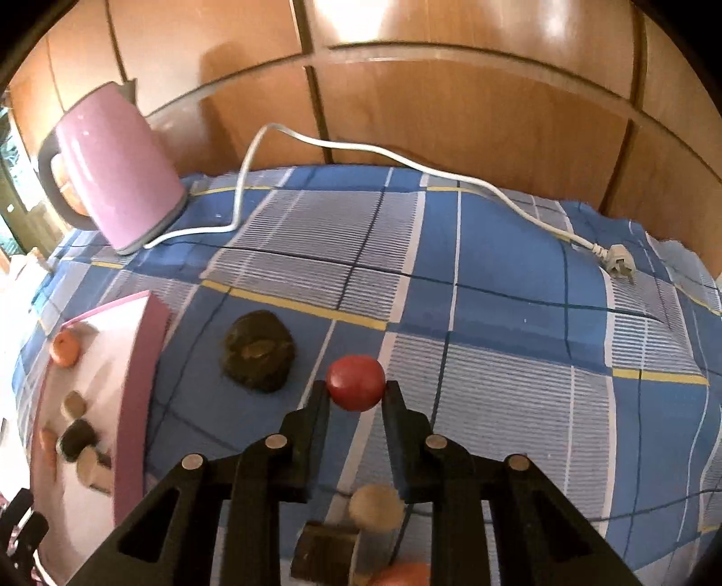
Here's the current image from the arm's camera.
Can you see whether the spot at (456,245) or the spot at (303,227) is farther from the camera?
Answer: The spot at (303,227)
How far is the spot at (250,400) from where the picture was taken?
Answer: Approximately 163 millimetres
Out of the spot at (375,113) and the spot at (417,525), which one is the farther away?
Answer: The spot at (375,113)
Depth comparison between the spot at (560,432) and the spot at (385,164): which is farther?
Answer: The spot at (385,164)
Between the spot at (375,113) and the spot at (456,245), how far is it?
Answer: Approximately 198 millimetres
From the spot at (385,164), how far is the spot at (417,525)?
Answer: Approximately 350 millimetres
